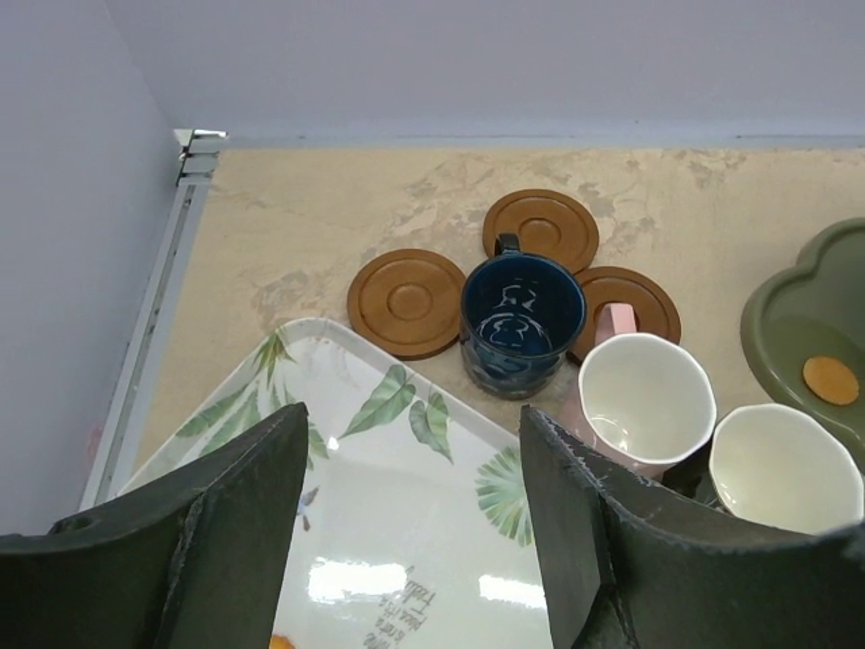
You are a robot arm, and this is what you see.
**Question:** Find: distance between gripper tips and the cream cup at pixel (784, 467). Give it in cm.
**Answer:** 27.5 centimetres

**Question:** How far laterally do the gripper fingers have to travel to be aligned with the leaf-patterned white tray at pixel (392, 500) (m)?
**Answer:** 0.027 metres left

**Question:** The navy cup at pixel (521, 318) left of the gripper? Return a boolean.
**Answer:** False

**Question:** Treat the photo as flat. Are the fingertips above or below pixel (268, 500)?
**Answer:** Above

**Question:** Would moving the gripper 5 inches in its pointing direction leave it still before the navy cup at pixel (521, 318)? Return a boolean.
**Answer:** True

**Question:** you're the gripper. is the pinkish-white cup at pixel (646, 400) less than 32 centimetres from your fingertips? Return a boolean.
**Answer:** True

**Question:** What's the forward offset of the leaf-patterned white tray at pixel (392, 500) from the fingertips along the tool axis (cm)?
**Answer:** 8.2 centimetres

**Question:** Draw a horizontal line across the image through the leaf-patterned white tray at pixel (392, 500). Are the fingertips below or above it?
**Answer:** Above

